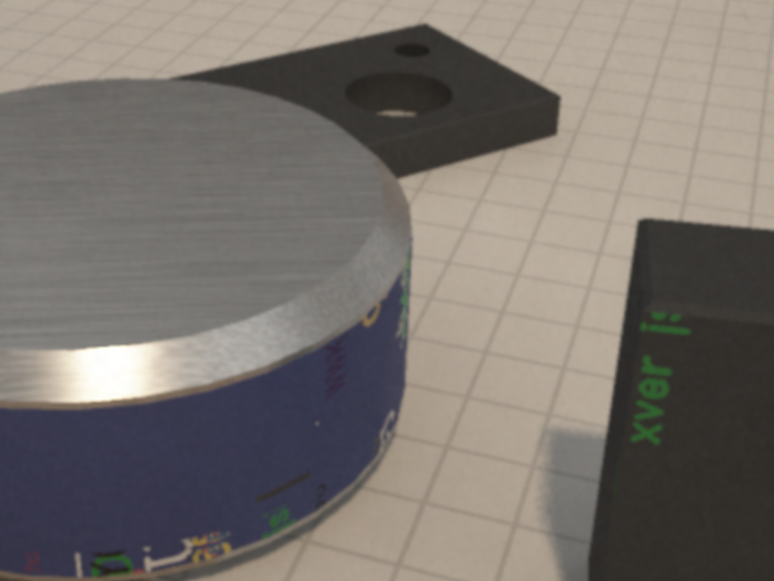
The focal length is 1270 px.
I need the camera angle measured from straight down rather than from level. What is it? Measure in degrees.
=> 58°
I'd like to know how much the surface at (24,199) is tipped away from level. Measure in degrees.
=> 0°
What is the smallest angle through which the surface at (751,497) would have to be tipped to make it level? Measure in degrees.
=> 90°
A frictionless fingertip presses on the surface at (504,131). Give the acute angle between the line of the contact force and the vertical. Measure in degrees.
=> 90°
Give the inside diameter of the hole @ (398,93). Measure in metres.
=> 0.02m
